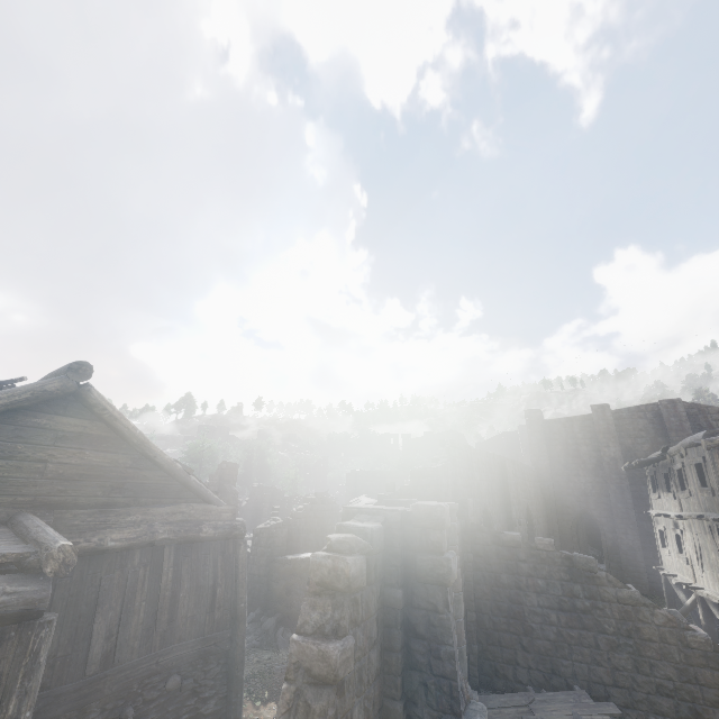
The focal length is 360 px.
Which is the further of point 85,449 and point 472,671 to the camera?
point 472,671

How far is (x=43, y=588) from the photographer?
4.92m

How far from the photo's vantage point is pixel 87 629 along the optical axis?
6.84m

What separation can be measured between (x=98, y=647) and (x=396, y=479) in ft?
108

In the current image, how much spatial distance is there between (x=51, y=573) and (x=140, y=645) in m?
3.80

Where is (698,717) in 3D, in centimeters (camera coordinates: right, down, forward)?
(1021, 1079, 1084)

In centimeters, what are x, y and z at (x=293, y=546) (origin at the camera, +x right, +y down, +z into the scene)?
(-372, 1059, 2036)

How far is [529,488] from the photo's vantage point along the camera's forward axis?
25.9 meters

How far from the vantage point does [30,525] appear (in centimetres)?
587

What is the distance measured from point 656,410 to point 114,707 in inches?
1310

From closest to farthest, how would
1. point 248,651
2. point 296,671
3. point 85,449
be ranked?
1. point 296,671
2. point 85,449
3. point 248,651

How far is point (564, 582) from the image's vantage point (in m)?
13.2

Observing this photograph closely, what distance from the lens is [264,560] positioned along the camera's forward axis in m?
18.4

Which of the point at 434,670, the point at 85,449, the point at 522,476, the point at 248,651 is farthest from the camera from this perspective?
the point at 522,476

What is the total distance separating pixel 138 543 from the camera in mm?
7754

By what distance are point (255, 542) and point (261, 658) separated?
18.0ft

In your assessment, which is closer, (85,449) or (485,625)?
(85,449)

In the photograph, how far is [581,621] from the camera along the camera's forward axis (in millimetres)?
12594

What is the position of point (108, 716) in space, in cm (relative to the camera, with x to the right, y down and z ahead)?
(-473, 671, 677)

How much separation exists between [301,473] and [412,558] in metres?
74.1

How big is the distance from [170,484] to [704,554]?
19.9 meters

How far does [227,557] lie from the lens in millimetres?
9367

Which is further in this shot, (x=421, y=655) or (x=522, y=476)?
(x=522, y=476)
